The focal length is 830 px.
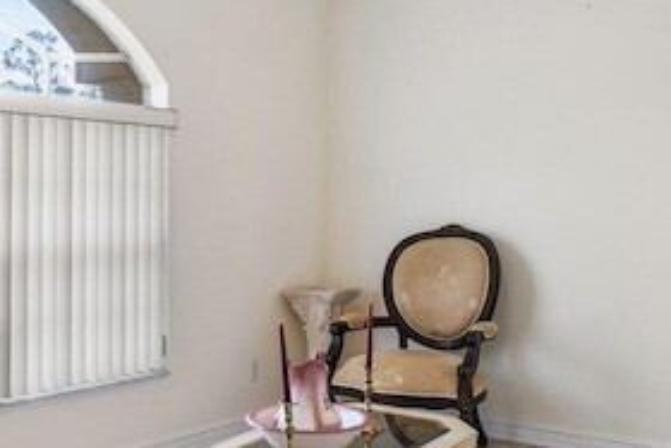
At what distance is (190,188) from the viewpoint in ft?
13.8

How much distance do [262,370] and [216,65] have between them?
171 centimetres

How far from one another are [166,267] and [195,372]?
1.96 ft

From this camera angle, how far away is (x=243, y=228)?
4.54 meters

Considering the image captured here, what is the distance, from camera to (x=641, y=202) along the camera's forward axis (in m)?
4.13

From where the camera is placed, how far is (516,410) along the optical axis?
177 inches

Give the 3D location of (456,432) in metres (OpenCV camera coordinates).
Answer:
(0.43, 0.75, 3.01)

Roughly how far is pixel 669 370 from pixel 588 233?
0.75m

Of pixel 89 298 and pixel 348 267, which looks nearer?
pixel 89 298

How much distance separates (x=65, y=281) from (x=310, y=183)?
185 centimetres

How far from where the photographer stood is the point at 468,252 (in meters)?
4.43

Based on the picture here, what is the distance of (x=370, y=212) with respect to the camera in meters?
4.99

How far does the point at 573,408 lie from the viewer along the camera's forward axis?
4.31 metres

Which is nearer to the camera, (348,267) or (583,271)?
(583,271)

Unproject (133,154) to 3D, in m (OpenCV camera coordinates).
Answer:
(-0.97, -0.33, 3.87)

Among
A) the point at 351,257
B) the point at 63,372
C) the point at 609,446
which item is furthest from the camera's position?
the point at 351,257

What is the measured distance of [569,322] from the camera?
4.32m

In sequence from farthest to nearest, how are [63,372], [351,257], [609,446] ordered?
[351,257] > [609,446] > [63,372]

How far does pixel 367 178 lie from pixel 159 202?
1451 millimetres

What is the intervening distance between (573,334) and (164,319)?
2074mm

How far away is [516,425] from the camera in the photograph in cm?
449

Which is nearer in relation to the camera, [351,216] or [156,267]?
[156,267]

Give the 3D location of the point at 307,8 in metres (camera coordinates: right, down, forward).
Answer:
(-0.18, -1.31, 5.03)
